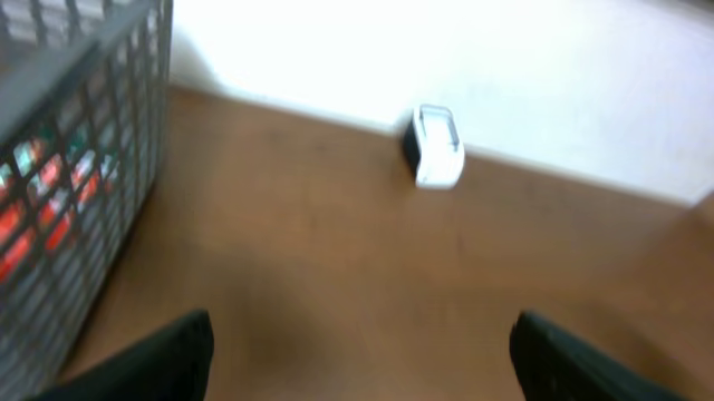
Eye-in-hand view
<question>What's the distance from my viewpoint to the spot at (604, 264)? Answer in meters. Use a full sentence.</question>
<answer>Relative to the camera, the spot at (604, 264) sits at a depth of 0.641 m.</answer>
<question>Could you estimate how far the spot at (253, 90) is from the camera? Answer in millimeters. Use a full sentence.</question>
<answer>The camera sees the spot at (253, 90) at a depth of 666 mm.</answer>
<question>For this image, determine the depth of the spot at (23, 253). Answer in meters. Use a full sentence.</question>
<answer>The estimated depth of the spot at (23, 253) from the camera is 0.204 m.</answer>
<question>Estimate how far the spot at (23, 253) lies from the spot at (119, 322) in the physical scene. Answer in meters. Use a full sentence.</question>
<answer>Measured in 3D, the distance from the spot at (119, 322) to the spot at (23, 253) is 0.181 m.</answer>
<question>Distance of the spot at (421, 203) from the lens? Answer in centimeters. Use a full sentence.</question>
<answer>Measured from the camera, the spot at (421, 203) is 61.3 cm away.</answer>
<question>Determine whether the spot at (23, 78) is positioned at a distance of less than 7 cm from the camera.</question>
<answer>No.</answer>
